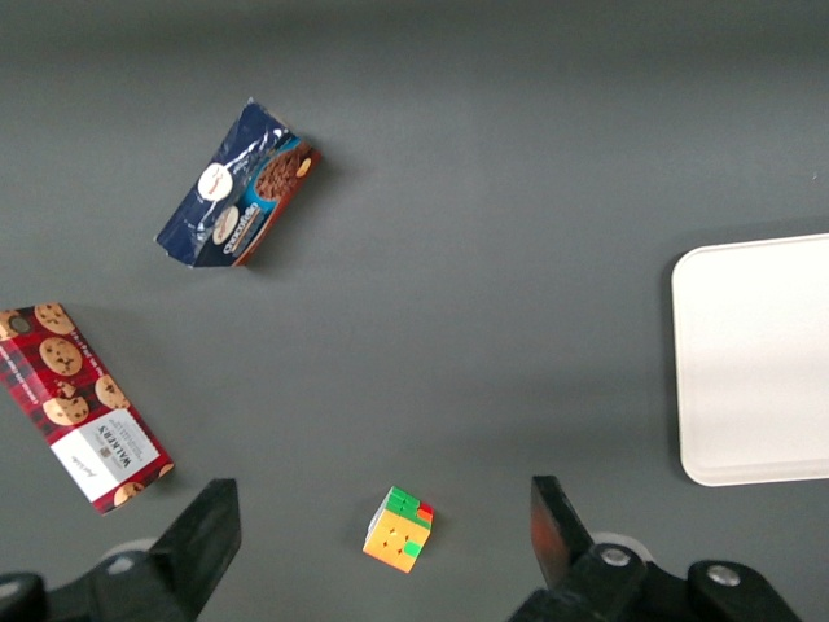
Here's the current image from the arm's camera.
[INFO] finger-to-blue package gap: 36 cm
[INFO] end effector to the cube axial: 32 cm
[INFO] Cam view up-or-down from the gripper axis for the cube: down
